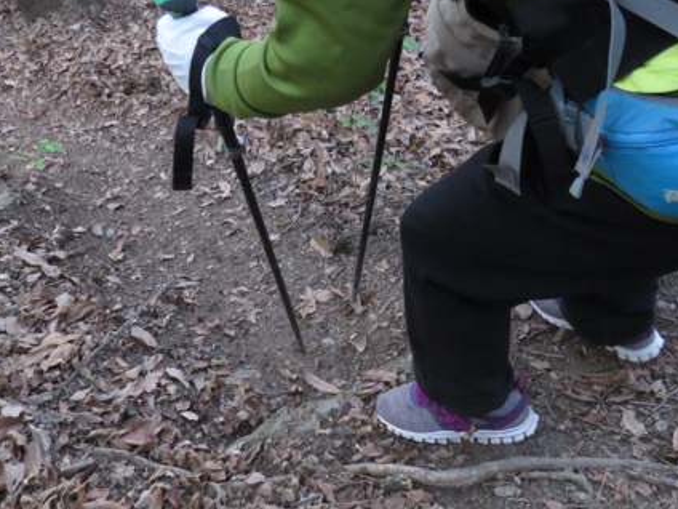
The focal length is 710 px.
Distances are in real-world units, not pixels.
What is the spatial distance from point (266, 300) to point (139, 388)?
0.89 m

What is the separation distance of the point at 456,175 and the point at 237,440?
64.5 inches

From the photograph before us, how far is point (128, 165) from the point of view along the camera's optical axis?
4982 millimetres

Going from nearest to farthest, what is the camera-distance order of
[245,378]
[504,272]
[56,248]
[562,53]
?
1. [562,53]
2. [504,272]
3. [245,378]
4. [56,248]

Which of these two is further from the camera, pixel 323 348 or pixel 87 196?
pixel 87 196

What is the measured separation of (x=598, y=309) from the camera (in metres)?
2.83

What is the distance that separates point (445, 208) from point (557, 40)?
549mm

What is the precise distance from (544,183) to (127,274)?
113 inches

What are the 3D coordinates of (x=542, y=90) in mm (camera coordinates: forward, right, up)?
(1598, 452, 368)

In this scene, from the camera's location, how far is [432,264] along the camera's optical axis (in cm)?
203

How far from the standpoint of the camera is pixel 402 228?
207 cm

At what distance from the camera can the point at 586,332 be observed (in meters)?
2.96

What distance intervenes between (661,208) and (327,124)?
347 centimetres

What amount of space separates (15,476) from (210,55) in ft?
5.56

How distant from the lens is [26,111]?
580 centimetres

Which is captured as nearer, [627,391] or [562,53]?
[562,53]

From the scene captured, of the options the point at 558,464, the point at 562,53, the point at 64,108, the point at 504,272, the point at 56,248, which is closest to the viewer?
the point at 562,53

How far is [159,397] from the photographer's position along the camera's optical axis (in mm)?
3124

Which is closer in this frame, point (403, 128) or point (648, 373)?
point (648, 373)

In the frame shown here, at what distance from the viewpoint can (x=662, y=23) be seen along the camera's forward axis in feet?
4.36

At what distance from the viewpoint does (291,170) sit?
14.9ft

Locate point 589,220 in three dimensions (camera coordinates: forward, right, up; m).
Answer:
(1.68, 0.58, 0.08)

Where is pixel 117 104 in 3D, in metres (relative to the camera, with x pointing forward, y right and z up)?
(5.58, -1.79, 1.21)
